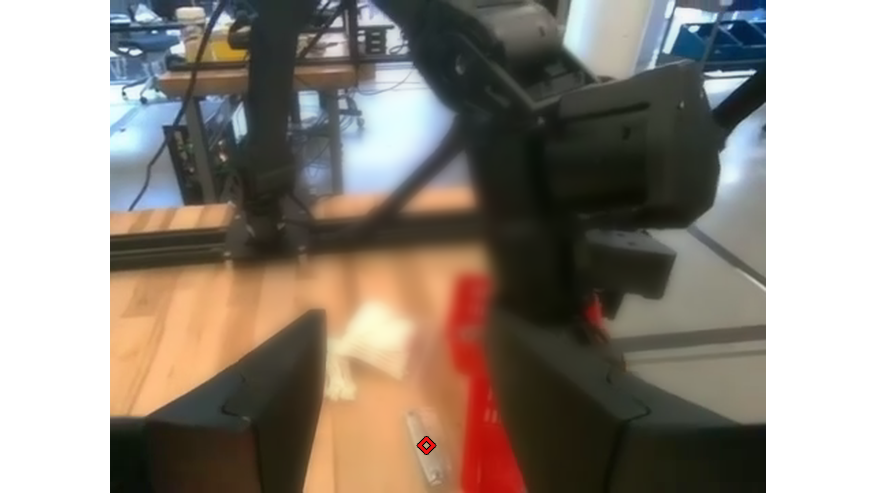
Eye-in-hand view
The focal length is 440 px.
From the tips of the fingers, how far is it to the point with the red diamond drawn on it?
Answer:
32.6 cm
